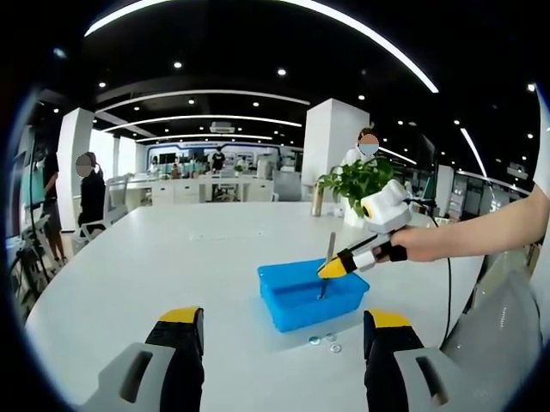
<question>depth check: the loose washers at (331, 336) beyond point (198, 273)? Answer yes or no.</question>
<answer>No.</answer>
<question>Check if point (131, 207) is closer to camera than point (247, 293). Answer yes or no.</question>
<answer>No.</answer>
<question>Along the viewing direction, how far away is point (429, 200), in metres?</question>
<answer>About 1.461 m from the camera.</answer>
<question>How far would I have to move to get from the loose washers at (331, 336) to point (429, 200) in a straight line, in metres?</question>
<answer>About 1.948 m.</answer>
<question>Point (327, 172) closer than 2.1 m to the lens? Answer yes or no.</question>
<answer>No.</answer>
<question>Distance from camera to point (402, 188): does it exceed 0.1 m? Answer yes or no.</question>
<answer>Yes.</answer>
